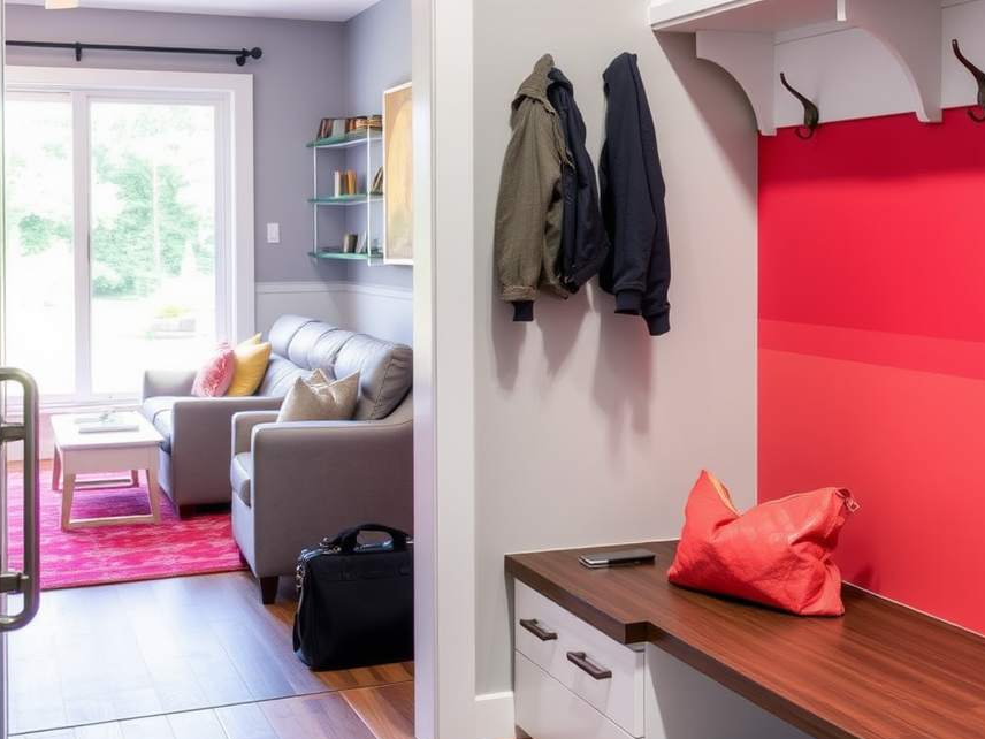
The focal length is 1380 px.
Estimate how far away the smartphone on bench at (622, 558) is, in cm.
315.6
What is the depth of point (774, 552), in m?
2.725
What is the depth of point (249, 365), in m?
7.035
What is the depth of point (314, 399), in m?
5.277
